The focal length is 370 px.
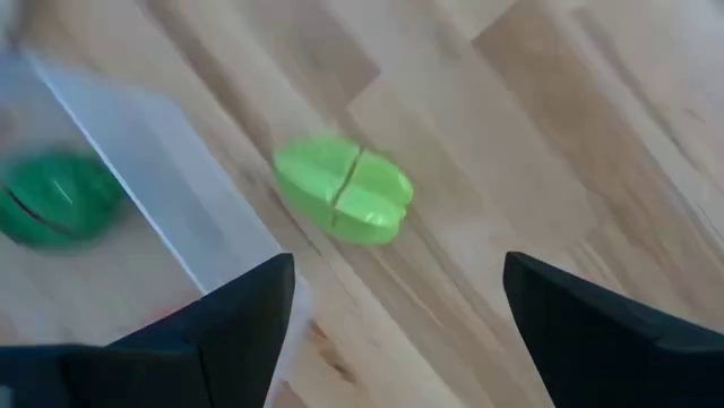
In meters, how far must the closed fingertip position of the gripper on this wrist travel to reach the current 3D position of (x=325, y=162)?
0.09

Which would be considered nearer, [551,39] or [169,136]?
[551,39]

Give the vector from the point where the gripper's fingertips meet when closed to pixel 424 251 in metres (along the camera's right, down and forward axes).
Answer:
(0.023, 0.008, 0.109)

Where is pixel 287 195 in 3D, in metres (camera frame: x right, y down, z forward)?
(-0.044, -0.006, 0.200)

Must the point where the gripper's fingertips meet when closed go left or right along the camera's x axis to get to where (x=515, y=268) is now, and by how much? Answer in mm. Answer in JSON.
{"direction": "right", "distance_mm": 29}

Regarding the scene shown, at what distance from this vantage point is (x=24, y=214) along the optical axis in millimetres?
203

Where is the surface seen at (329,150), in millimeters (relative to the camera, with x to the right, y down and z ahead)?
(-20, -29, 192)

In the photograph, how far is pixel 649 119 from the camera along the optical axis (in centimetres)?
18.2

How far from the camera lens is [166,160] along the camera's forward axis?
9.56 inches

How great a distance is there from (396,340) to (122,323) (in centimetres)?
20.9

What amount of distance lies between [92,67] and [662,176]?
1.137 ft

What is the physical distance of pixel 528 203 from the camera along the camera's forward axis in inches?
7.92

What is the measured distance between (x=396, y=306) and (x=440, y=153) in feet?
0.32

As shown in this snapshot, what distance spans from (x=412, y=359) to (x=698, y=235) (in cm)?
17.0

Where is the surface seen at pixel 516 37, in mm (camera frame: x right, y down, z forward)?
(76, -87, 188)

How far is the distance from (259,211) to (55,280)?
0.19 meters

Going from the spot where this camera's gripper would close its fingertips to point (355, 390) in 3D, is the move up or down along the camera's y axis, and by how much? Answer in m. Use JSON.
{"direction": "down", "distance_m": 0.104}

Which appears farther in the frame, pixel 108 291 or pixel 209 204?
pixel 108 291

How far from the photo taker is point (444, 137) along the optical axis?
0.20 m

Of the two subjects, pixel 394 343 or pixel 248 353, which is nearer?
pixel 248 353

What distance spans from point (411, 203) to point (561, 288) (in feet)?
0.45

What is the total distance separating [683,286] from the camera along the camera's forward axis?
7.58 inches

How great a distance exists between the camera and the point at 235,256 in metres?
0.24

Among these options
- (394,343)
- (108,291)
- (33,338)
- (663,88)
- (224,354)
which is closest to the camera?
(224,354)

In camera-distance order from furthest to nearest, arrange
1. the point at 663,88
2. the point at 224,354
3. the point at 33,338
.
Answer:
1. the point at 33,338
2. the point at 663,88
3. the point at 224,354

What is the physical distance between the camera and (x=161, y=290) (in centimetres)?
26.3

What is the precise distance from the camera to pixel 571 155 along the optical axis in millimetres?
192
